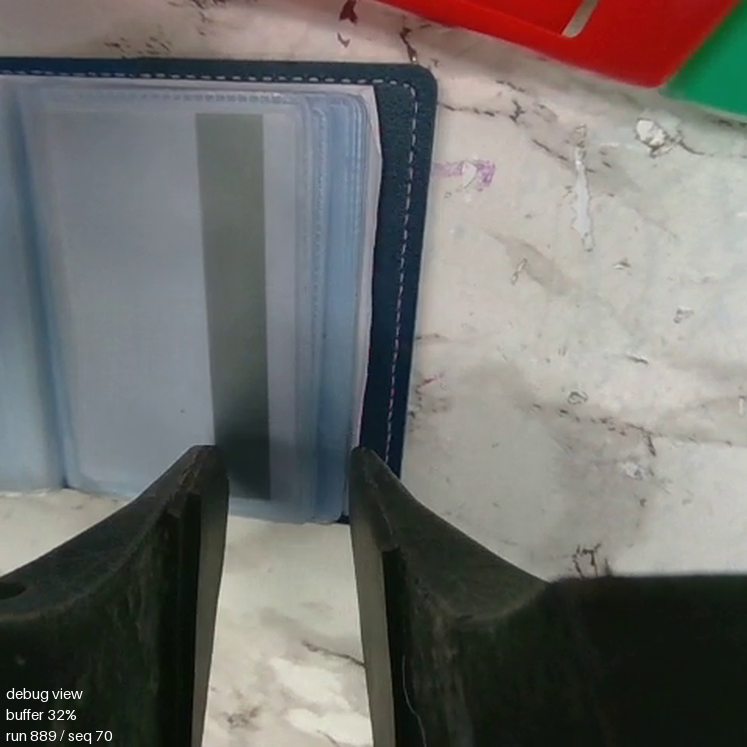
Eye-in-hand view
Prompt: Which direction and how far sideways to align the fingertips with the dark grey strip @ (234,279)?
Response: Left 0.4 in.

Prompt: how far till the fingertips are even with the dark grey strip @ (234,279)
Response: Approximately 1.0 in.

